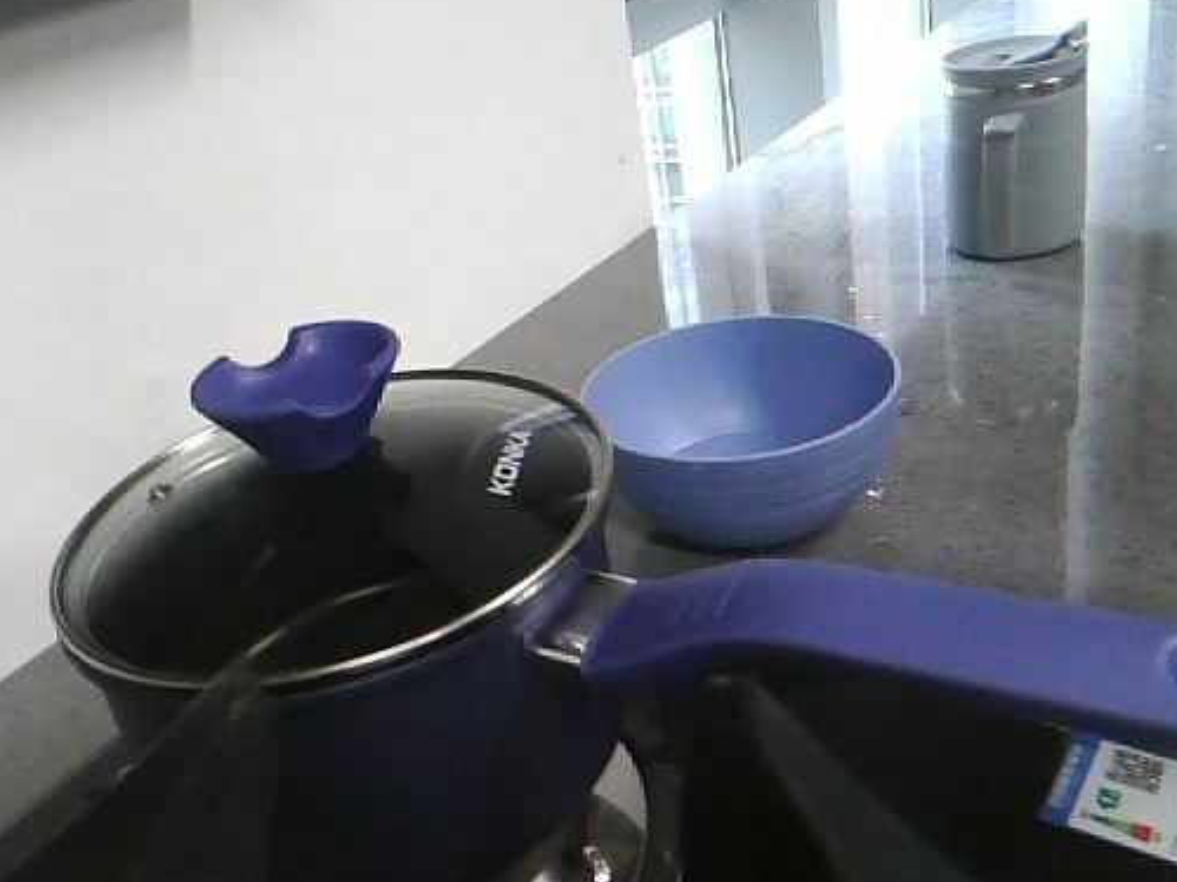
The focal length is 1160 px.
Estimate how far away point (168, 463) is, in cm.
37.4
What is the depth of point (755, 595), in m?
0.262
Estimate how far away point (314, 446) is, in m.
0.315
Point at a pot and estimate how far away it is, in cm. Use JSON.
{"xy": [416, 593], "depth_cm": 29.1}
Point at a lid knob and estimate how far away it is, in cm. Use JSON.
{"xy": [305, 404], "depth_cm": 31.3}
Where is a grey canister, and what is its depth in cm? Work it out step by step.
Pixel: (1017, 95)
Edge pixels: (1015, 36), (1015, 255)
Size in the image = 255 − 36 = 219 px
True size ≈ 14.2 cm
Depth = focal length × true size ÷ size in the image = 1160 × 14.2 ÷ 219 = 75.2 cm
